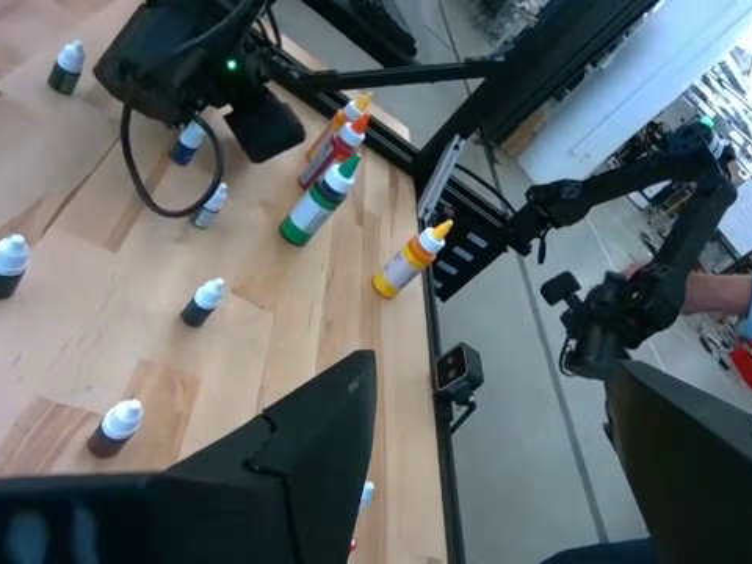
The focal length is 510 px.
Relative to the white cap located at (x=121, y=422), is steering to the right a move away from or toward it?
away from

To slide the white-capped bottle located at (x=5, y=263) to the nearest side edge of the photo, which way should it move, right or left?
left

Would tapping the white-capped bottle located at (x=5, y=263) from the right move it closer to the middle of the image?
no

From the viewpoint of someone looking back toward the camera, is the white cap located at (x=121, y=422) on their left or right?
right

